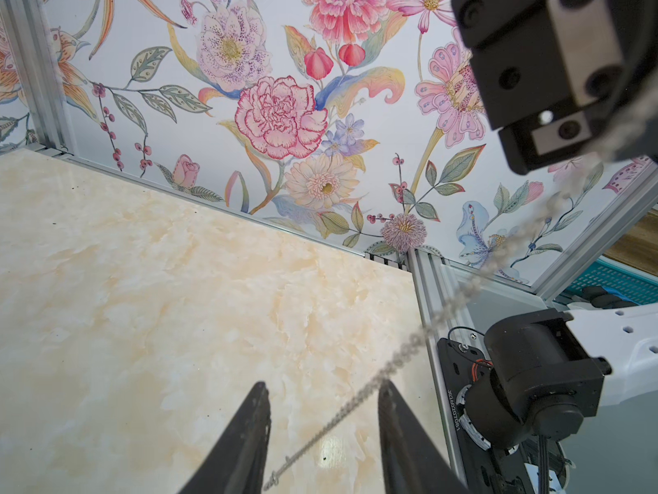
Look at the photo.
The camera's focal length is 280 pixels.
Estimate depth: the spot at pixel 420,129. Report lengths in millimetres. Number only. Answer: 465
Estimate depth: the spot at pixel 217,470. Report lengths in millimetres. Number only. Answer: 61
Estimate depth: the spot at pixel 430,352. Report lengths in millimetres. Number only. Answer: 403
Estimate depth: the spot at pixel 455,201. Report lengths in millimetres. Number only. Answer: 527
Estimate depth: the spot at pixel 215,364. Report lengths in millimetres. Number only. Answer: 297
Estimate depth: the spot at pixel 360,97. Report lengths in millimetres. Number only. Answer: 446
